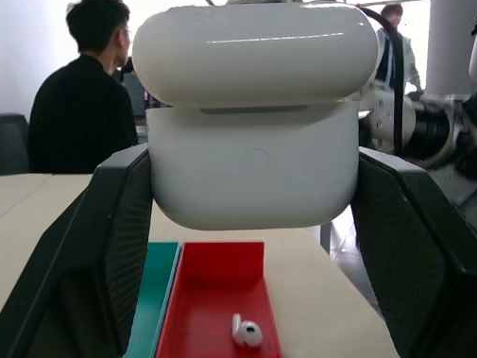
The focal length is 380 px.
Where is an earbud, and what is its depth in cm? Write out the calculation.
Pixel: (246, 332)
Endpoints: (232, 330), (260, 330)
Apparent size = 260 - 232 = 28 px
Real size: about 2.2 cm
Distance = focal length * real size / apparent size = 380 * 2.2 / 28 = 29.9 cm
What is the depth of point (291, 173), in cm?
8.6
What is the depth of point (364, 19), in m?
0.08
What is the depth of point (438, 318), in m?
0.06
